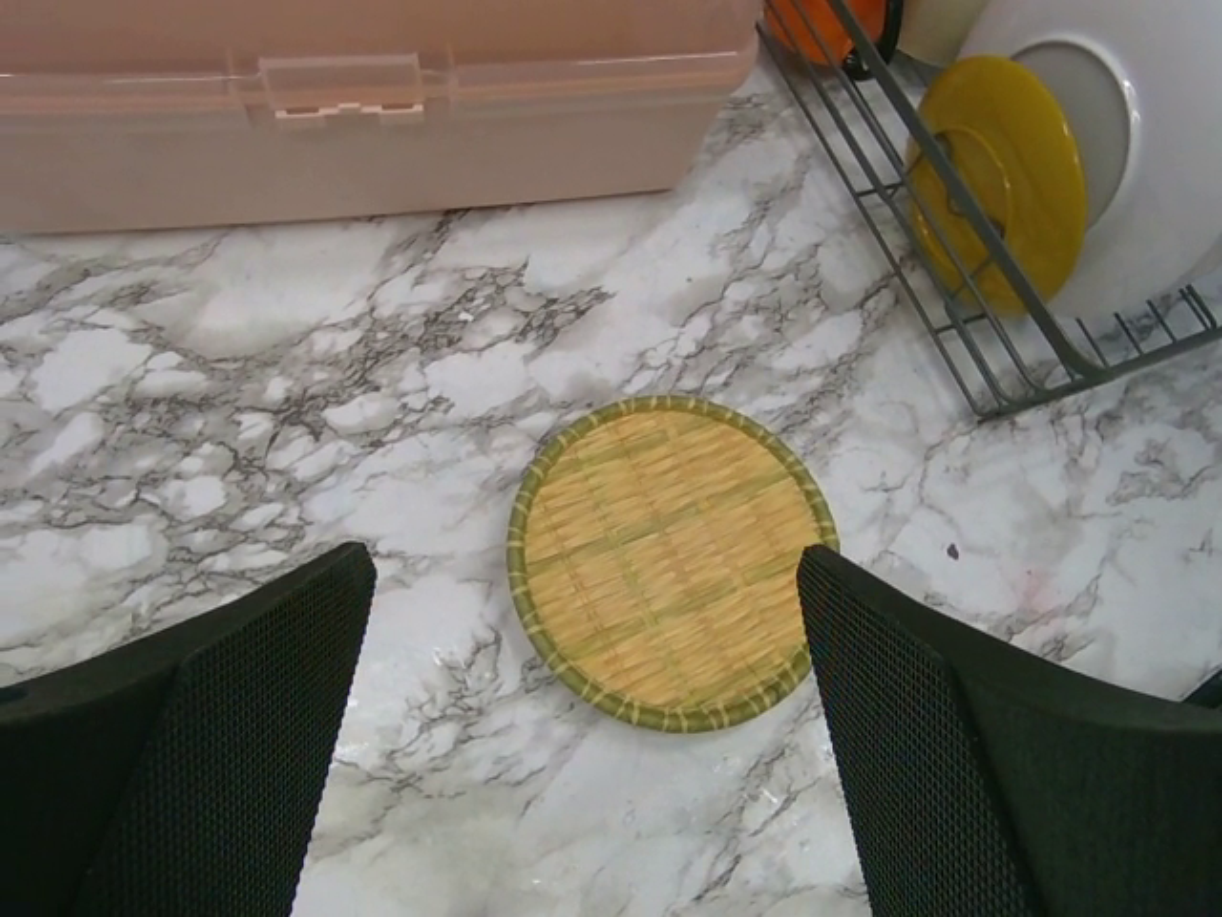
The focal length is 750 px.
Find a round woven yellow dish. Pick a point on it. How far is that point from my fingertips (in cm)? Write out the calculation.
Where the fingertips would meet: pixel (584, 562), depth ≈ 14.9 cm
Round woven yellow dish: pixel (669, 558), depth ≈ 40.2 cm
Ahead = object depth − fingertip depth = 40.2 − 14.9 = 25.3 cm
Right of the fingertips ≈ 3.5 cm
Down from the fingertips ≈ 3.0 cm
Straight-line distance = √(ahead² + right² + down²) = √(25.3² + 3.5² + 3.0²) = 25.7 cm
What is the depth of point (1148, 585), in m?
0.456
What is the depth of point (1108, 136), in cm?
37.3
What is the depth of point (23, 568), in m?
0.356
